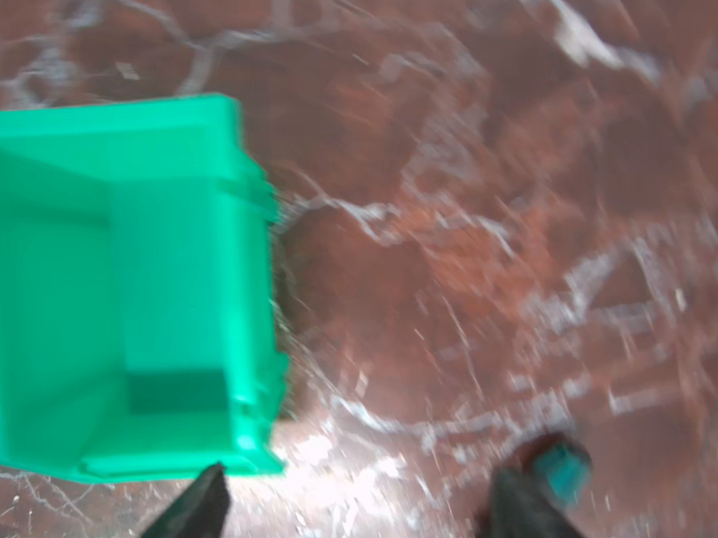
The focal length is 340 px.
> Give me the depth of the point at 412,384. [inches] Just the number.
8.8
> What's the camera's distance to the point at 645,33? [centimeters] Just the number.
21.6
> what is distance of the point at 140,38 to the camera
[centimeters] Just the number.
22.2
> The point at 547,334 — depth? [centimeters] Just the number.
22.1
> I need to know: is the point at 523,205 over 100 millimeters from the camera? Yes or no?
Yes
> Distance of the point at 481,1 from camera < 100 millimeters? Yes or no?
No
